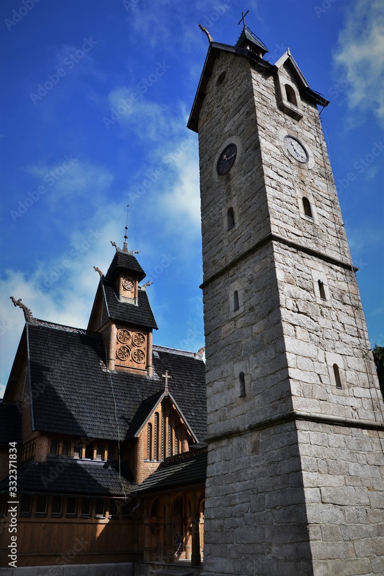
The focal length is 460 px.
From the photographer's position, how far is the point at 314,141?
44.1 feet

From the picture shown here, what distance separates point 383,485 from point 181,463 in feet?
29.5

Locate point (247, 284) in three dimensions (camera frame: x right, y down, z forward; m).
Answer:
(1.30, -0.07, 10.70)

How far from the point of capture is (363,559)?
8016 millimetres

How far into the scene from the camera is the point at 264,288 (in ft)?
33.0

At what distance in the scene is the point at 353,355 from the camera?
10.2 m

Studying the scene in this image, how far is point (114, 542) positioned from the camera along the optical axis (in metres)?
16.5

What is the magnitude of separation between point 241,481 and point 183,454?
8.33 meters

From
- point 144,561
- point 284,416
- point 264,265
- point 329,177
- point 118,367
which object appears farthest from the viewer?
point 118,367

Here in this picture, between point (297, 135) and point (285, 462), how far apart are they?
29.5 ft

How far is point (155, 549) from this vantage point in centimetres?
1630

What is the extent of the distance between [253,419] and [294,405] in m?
1.22

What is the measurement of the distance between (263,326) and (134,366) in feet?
43.9

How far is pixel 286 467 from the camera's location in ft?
27.1

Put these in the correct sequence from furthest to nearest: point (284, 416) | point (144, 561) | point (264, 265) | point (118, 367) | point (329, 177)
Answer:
1. point (118, 367)
2. point (144, 561)
3. point (329, 177)
4. point (264, 265)
5. point (284, 416)

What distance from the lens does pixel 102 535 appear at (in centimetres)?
1638

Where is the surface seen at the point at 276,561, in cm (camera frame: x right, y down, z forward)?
(145, 473, 793)

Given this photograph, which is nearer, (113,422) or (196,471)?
(196,471)

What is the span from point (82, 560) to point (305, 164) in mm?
14715

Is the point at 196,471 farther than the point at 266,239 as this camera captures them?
Yes

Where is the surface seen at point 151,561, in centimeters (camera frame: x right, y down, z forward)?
(-139, 930, 1559)

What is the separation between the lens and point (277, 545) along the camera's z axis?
802 centimetres

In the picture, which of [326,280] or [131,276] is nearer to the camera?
[326,280]
